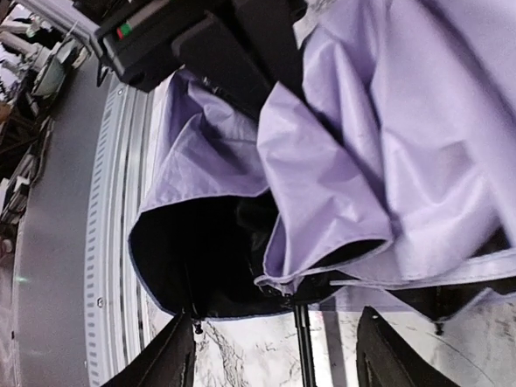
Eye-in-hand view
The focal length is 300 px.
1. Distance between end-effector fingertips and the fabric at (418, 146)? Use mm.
73 mm
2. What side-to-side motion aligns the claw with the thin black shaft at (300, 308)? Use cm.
1 cm to the right
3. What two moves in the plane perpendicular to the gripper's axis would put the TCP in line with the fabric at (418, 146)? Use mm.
37 mm to the right; 63 mm up
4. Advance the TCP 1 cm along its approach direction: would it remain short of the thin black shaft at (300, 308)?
yes
